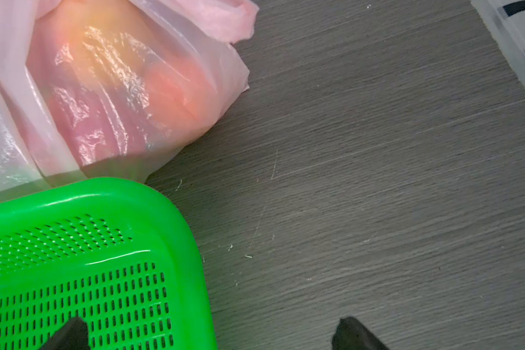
Determine the left-right offset of the plastic bag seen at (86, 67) from the fingertips. -> Left by 9.2 centimeters
Measured only along the gripper's pointing direction, how far away from the fingertips is the plastic bag? -> 14.0 centimeters
